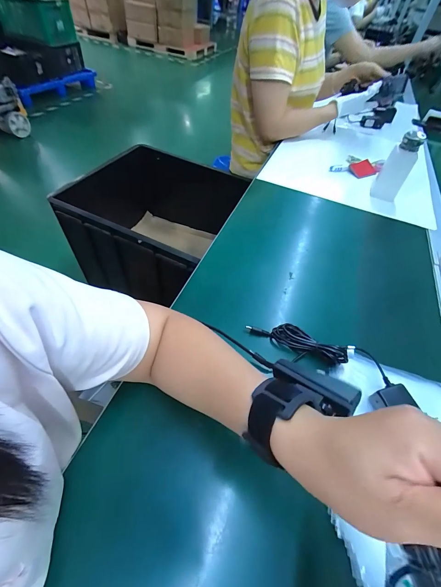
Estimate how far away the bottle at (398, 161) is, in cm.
62.1
